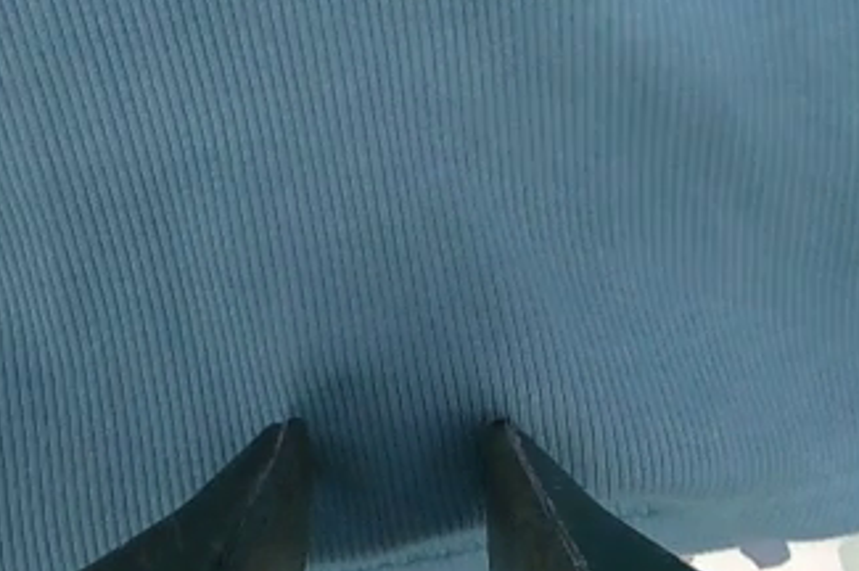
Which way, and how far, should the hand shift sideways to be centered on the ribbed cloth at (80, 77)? Left: 4.2 cm.
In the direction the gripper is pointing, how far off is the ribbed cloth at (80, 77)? About 3.2 cm.
